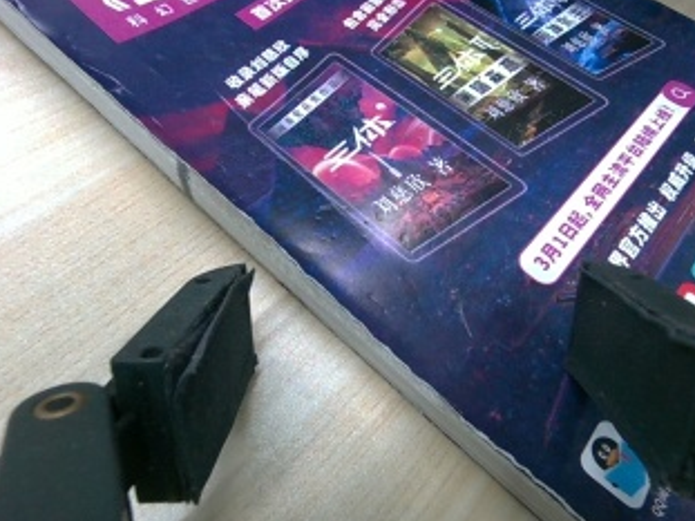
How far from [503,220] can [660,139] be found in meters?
0.061

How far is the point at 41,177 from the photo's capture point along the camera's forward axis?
0.417ft

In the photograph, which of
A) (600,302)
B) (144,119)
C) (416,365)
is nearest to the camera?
(600,302)

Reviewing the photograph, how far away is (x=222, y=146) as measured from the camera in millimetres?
123

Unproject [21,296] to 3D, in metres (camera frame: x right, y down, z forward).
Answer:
(-0.072, 0.008, 0.111)

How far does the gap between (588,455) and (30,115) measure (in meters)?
0.160

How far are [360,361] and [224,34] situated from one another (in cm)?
10.4

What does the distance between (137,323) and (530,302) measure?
86 millimetres

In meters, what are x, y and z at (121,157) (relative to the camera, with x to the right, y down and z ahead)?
(-0.060, -0.027, 0.132)

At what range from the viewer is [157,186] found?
129 millimetres

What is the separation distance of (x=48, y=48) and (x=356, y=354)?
0.122 meters

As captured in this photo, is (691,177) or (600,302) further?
(691,177)

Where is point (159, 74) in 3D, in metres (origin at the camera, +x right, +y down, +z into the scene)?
(-0.050, -0.050, 0.133)

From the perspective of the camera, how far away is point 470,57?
14.9cm

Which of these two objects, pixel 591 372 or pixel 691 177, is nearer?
pixel 591 372

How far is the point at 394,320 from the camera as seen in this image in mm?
104

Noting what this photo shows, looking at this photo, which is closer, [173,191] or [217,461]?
[217,461]

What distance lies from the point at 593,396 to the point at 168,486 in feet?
0.227

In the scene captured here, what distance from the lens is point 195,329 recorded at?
0.234ft

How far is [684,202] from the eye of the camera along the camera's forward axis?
0.413 ft

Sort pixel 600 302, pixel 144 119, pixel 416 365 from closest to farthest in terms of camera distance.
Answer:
pixel 600 302
pixel 416 365
pixel 144 119

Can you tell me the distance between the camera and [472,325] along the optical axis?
105 mm

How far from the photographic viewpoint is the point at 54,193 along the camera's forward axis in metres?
0.125
